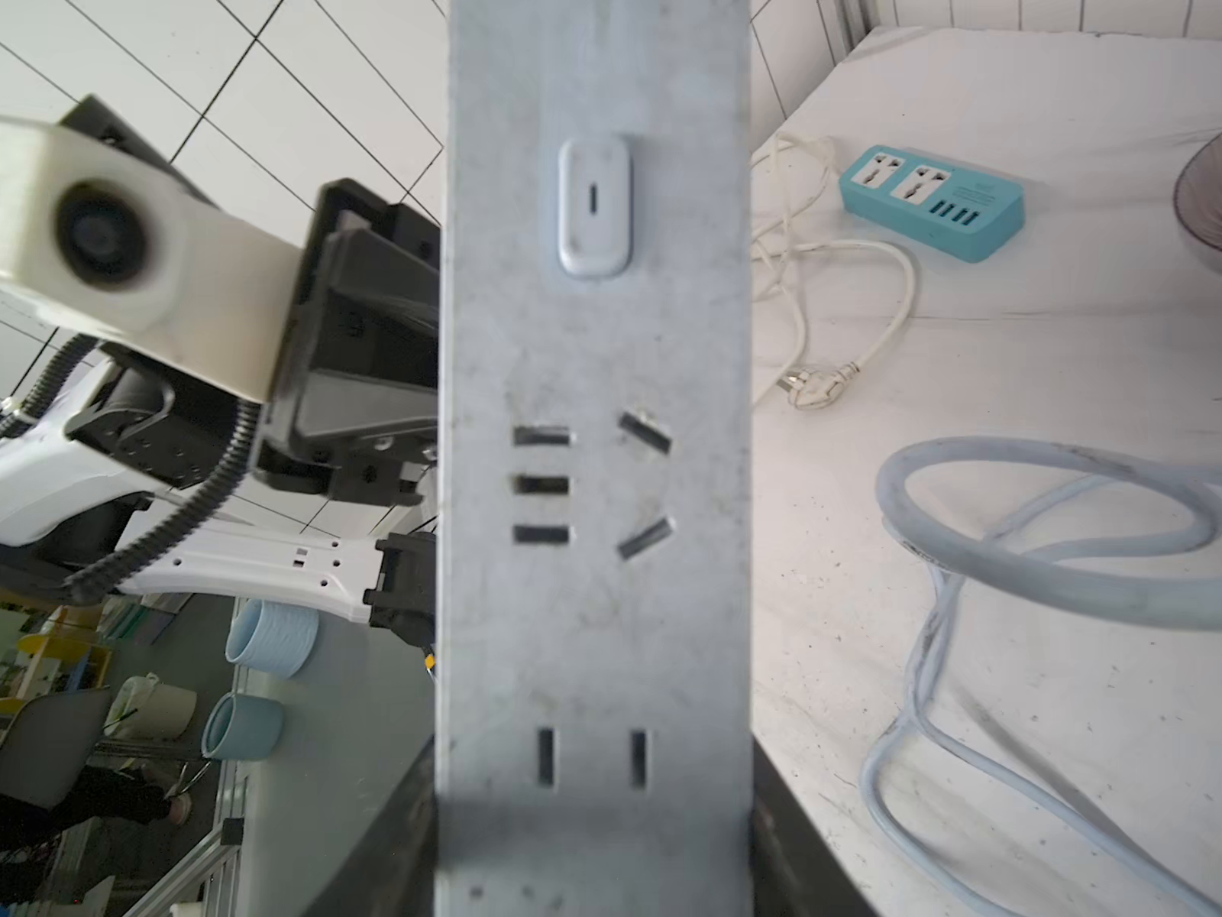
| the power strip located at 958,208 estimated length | 15.8 cm |
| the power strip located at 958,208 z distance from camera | 41.2 cm |
